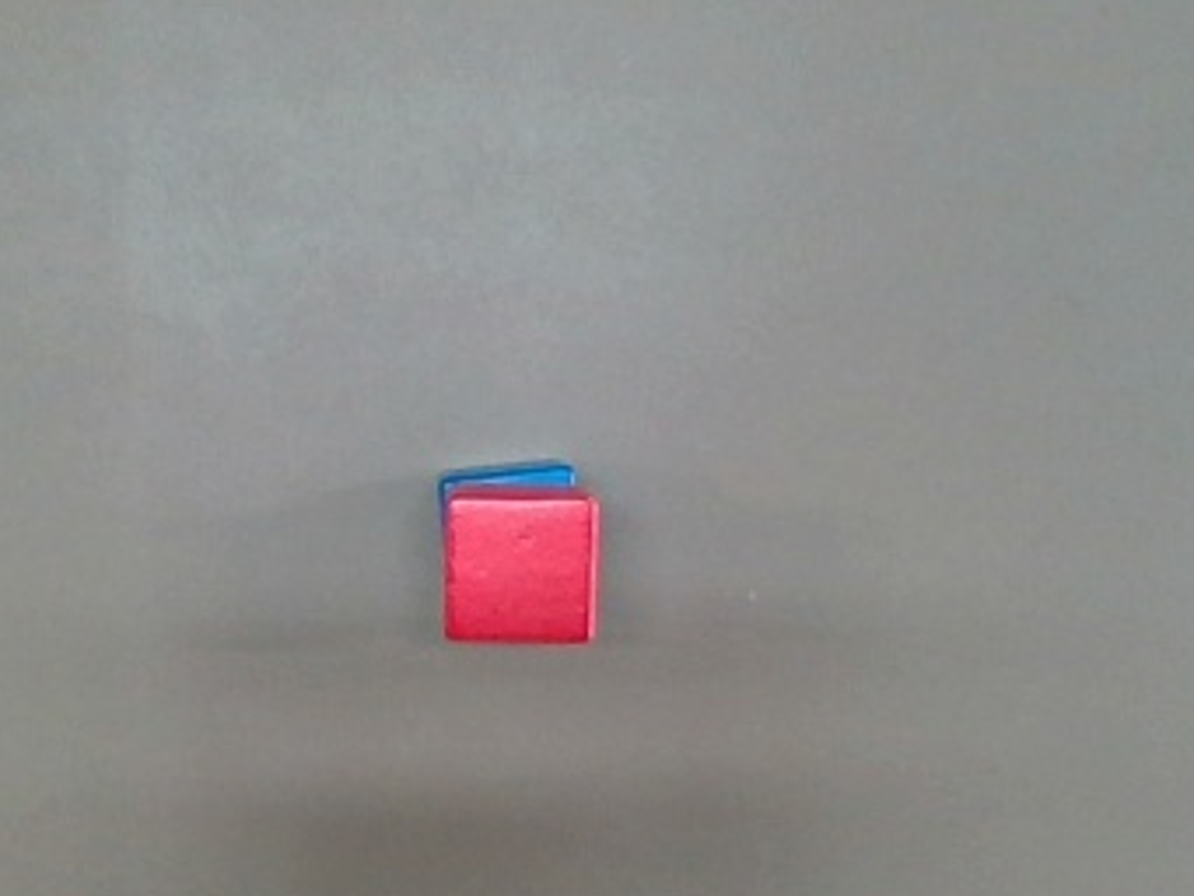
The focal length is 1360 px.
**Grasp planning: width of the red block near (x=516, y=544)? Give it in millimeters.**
49 millimeters.

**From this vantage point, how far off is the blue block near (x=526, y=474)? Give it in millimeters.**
494 millimeters.

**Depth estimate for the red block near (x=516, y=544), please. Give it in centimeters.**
45 centimeters.

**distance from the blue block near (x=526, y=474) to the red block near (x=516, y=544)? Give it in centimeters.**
6 centimeters.

